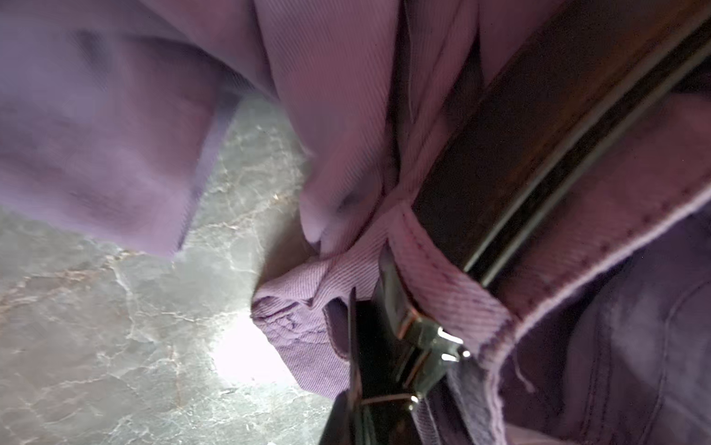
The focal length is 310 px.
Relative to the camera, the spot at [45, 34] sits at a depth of 112 mm.
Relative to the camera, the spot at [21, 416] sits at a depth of 174 mm.
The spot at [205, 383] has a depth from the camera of 192 mm.
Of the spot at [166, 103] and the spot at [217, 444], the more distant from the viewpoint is the spot at [217, 444].
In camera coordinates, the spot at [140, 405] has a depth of 187 mm.
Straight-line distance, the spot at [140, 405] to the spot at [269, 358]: 75 mm.
